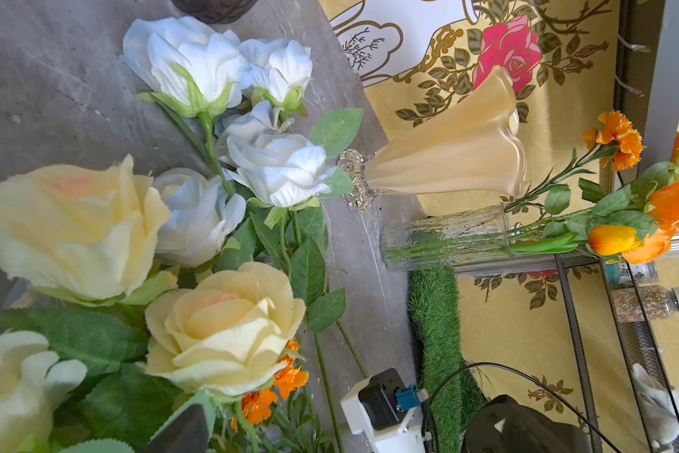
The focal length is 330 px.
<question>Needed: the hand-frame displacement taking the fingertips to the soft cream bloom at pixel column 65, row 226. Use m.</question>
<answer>0.106 m left; 0.037 m up; 0.049 m forward</answer>
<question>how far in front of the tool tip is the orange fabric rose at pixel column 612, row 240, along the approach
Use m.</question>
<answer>0.266 m</answer>
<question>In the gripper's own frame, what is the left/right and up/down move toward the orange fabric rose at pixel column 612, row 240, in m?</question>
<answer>0.297 m right; 0.080 m down</answer>
